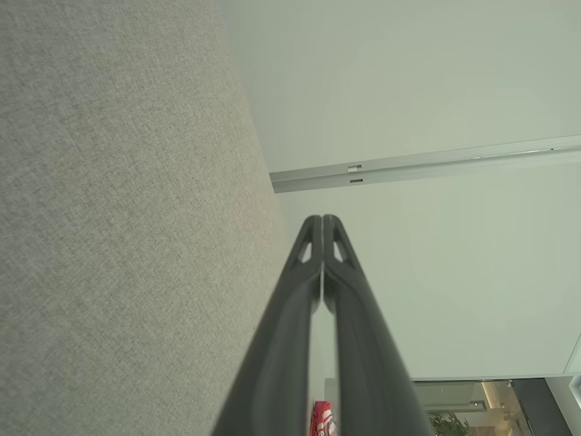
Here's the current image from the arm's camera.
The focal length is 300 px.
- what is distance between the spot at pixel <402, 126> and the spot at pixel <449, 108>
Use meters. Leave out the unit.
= 0.11
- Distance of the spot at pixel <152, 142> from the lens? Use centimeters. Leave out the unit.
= 21
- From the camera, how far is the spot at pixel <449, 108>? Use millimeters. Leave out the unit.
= 643
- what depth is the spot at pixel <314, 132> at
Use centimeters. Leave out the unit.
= 74
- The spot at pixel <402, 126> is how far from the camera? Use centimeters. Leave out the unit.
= 69
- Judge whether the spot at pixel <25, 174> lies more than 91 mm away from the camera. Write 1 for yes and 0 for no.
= 1
